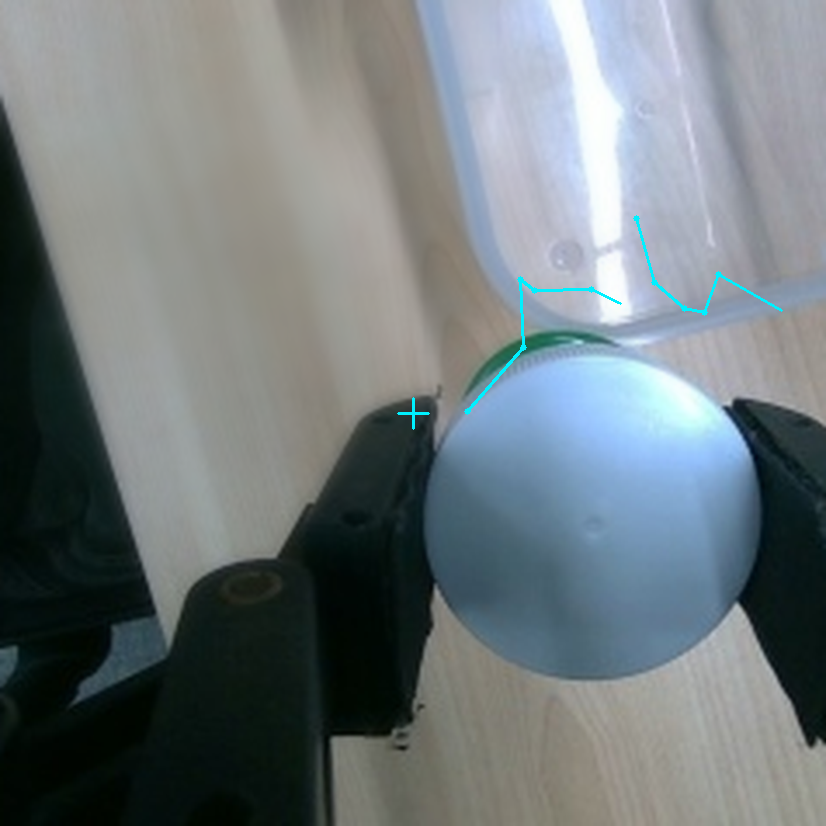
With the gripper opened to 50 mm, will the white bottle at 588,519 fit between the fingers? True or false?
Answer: true
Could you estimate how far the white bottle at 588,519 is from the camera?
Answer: approx. 87 mm
